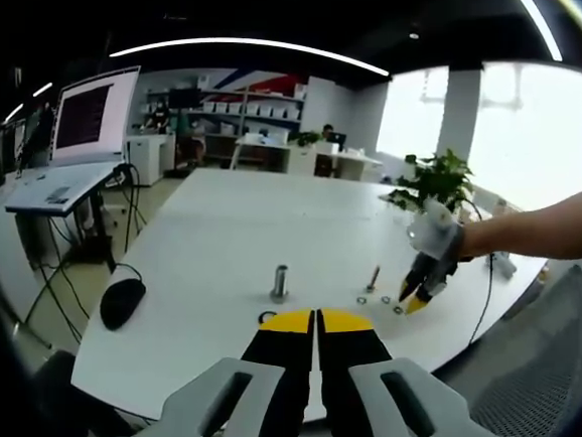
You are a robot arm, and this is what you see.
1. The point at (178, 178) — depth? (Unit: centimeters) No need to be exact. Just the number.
354
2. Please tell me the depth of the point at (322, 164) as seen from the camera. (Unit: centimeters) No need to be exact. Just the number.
401
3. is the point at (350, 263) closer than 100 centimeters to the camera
Yes.
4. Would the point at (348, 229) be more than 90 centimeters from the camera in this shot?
No.
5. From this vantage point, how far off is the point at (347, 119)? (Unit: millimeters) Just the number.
5454
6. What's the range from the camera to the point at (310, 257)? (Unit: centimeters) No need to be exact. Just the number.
49
